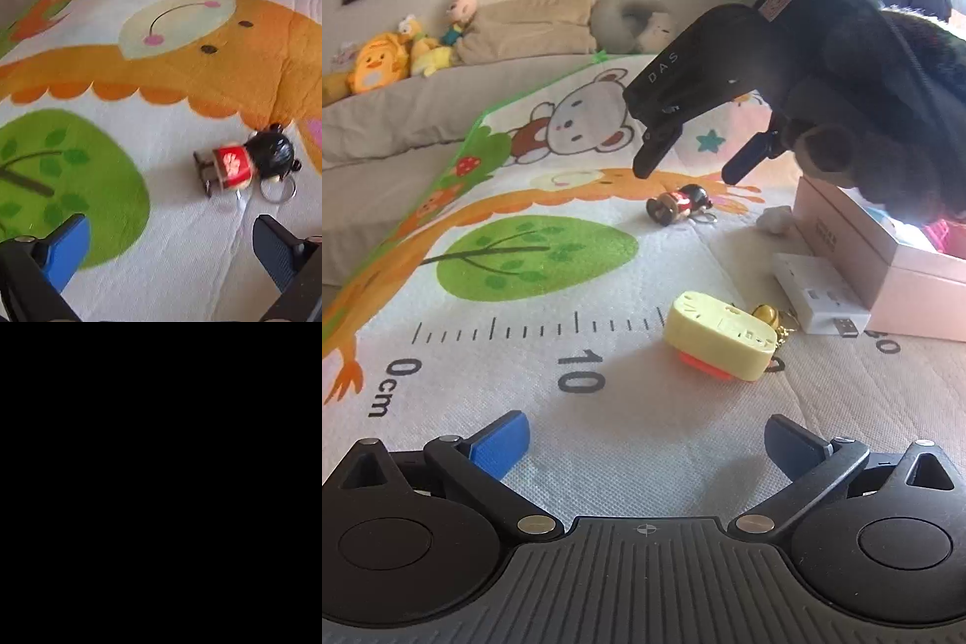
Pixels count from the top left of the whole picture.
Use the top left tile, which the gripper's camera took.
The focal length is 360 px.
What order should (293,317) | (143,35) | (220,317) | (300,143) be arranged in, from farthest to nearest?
(143,35)
(300,143)
(220,317)
(293,317)

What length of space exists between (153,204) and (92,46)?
18.2cm

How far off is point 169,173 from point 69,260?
0.152 meters

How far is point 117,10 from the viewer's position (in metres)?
0.384

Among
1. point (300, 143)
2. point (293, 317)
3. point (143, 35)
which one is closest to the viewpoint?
point (293, 317)

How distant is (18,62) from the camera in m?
0.378

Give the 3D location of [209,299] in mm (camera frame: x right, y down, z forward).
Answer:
(28, 82, 207)

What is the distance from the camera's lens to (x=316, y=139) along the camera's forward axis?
25.2cm

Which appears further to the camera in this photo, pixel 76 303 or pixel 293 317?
pixel 76 303

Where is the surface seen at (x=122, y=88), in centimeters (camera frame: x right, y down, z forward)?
(-3.2, -6.1, 30.3)

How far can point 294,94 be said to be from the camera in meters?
0.280

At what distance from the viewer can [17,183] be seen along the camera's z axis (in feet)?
0.879

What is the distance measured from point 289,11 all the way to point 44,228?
32.4cm

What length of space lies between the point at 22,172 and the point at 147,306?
141 millimetres

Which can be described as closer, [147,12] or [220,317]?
[220,317]

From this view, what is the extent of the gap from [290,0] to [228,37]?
11.0 centimetres

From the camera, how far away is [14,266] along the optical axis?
0.077m

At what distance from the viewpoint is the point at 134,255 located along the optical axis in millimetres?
228

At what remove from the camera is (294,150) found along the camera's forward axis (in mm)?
230

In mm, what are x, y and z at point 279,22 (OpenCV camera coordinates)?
(122, -141, 346)

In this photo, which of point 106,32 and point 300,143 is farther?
point 106,32

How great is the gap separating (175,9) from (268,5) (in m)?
0.104

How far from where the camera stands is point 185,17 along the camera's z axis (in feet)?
1.181
